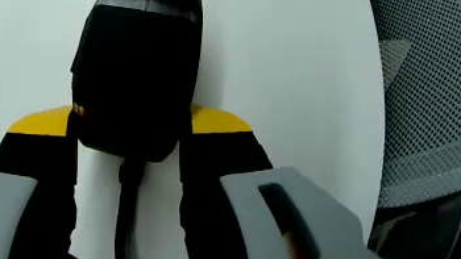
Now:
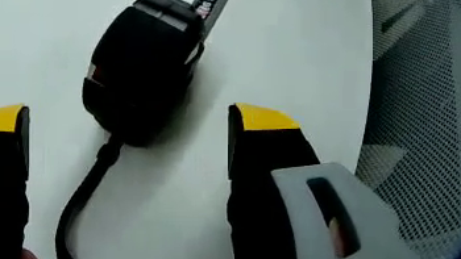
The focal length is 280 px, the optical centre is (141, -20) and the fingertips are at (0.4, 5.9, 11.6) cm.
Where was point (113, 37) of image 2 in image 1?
[94, 49]
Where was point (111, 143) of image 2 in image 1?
[129, 163]
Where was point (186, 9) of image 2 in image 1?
out of view
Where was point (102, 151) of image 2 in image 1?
[122, 174]
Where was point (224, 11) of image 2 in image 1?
out of view
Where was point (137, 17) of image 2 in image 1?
[118, 17]
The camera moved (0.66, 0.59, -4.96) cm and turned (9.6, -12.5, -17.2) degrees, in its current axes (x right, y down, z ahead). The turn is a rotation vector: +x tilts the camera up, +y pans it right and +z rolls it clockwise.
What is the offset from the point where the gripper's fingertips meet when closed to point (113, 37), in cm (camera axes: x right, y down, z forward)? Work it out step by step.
Same point in image 1: (94, 49)
Lens distortion: small
With the camera's turn undone = (94, 49) rotated by (-9.6, 12.5, 17.2) degrees = (128, 90)
Disparity in y = 90 − 37 = 53 px
Pixels from centre = 90 − (-20) = 110 px
Depth = (focal length × move down − pixels from centre × move ahead) ÷ disparity = (280 × 0.59 − 110 × (-4.96)) ÷ 53 = (165.2 − (-545.6)) ÷ 53 = 710.8 ÷ 53 = 13.4 cm
Right of the camera = (x − centre x) × depth ÷ focal length = (113 − 141) × 13.4 ÷ 280 = -1.3 cm
Down from the camera = (y − centre y) × depth ÷ focal length = (37 − (-20)) × 13.4 ÷ 280 = 2.7 cm
From the fingertips = (right, down, depth) − fingertips = (-1.3, 2.7, 13.4) − (0.4, 5.9, 11.6) = (-1.7, -3.2, 1.8) cm
Is that point where the fingertips would close? no
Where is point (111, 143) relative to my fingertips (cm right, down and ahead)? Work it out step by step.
Same point in image 1: (129, 163)
Lens distortion: large, but it has little effect on this depth
With the camera's turn undone = (129, 163) rotated by (-9.6, 12.5, 17.2) degrees = (124, 232)
Disparity in y = 232 − 143 = 89 px
Pixels from centre = 232 − (-20) = 252 px
Depth = (focal length × move down − pixels from centre × move ahead) ÷ disparity = (280 × 0.59 − 252 × (-4.96)) ÷ 89 = (165.2 − (-1249.92)) ÷ 89 = 1415.12 ÷ 89 = 15.9 cm
Right of the camera ≈ -2.0 cm
Down from the camera ≈ 10.6 cm
From the fingertips = (right, down, depth) − fingertips = (-2.0, 10.6, 15.9) − (0.4, 5.9, 11.6) = (-2.4, 4.7, 4.3) cm
Is that point where the fingertips would close? no
